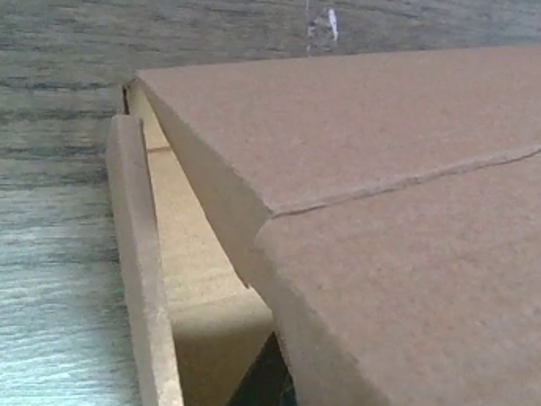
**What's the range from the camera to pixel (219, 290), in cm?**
20.3

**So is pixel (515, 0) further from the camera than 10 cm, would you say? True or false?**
True

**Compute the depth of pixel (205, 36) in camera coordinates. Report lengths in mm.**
199

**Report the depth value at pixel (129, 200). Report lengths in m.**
0.168

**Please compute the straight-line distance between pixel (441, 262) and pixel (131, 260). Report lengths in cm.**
11.0

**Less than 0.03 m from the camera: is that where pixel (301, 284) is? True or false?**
False

